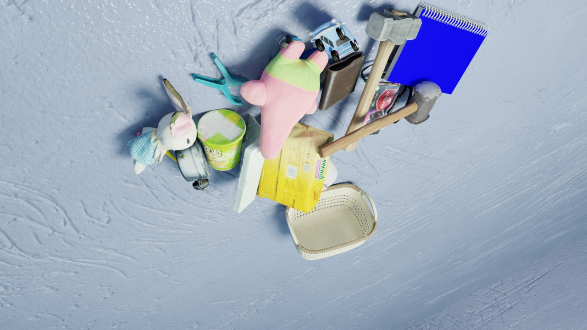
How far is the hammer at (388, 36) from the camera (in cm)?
89.9
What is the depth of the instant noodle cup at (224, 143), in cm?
89.4
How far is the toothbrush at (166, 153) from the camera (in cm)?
89.8
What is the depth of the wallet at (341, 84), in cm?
88.6
